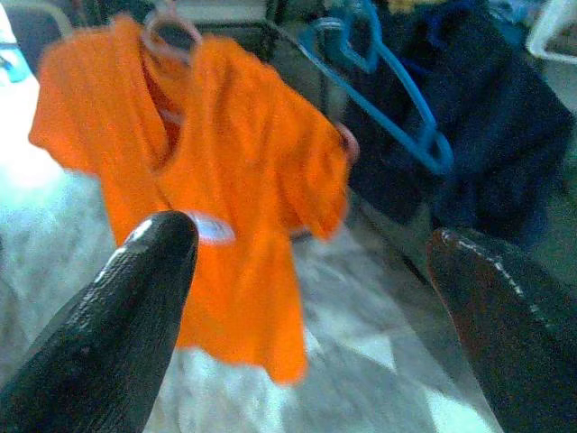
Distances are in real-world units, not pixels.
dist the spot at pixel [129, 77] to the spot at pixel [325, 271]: 787 mm
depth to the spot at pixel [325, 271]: 1026 mm
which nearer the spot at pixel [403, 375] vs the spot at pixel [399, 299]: the spot at pixel [403, 375]
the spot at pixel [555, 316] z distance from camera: 62 mm
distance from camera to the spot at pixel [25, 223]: 1055 mm
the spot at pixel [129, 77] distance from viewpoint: 332 mm
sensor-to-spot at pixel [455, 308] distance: 90 mm
